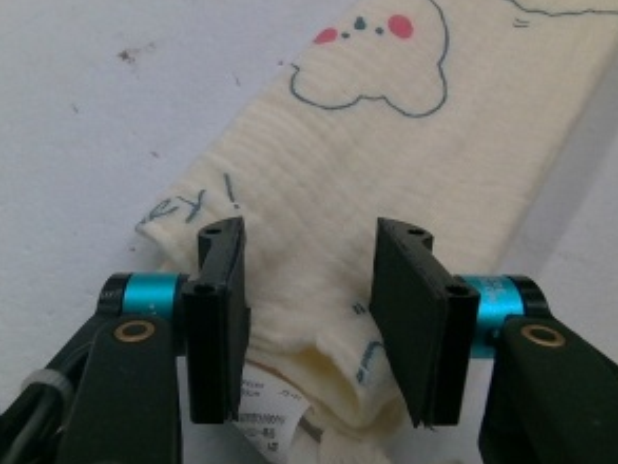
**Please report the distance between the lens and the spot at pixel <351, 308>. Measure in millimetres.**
Roughly 99 mm from the viewpoint.

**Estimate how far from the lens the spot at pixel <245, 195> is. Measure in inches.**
4.1 in, roughly.

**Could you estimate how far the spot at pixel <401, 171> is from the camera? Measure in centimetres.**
Close to 12.6 cm.

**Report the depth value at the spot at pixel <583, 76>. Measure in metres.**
Its depth is about 0.160 m.

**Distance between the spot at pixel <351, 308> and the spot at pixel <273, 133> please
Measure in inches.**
Just about 1.9 in.

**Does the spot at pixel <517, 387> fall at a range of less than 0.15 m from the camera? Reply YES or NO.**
YES

